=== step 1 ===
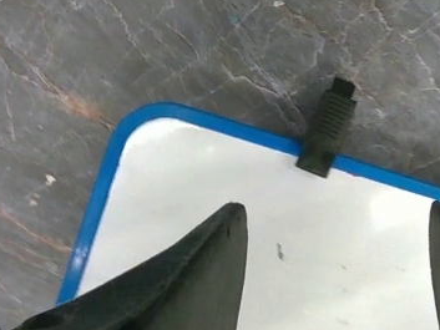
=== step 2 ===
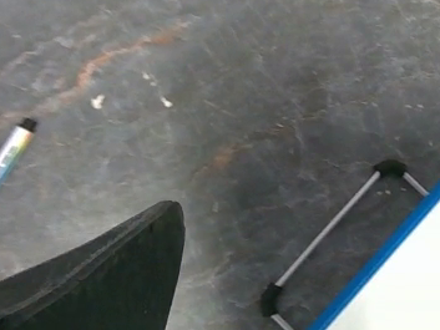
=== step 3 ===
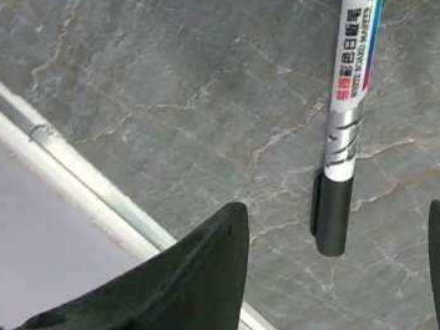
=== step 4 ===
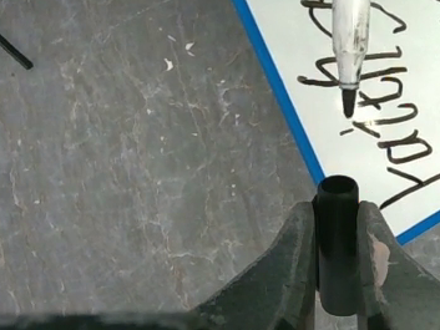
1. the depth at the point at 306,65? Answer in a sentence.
That's 27.8 cm.
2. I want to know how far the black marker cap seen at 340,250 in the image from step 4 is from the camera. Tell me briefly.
Maybe 10.4 cm.
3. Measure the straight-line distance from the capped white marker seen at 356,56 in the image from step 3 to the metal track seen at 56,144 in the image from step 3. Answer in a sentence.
It's about 11.8 cm.
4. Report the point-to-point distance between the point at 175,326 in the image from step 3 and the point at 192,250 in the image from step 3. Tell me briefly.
Best guess: 2.1 cm.
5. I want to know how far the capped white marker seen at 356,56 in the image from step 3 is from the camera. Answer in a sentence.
I'd estimate 14.3 cm.
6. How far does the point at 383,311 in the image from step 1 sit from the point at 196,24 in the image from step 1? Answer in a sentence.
They're about 13.9 cm apart.
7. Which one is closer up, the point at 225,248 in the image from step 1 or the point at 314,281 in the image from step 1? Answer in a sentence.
The point at 225,248 in the image from step 1 sits closer.
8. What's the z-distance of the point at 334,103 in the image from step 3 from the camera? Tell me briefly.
Approximately 15.9 cm.
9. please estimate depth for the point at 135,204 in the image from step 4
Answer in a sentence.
I'd estimate 52.3 cm.
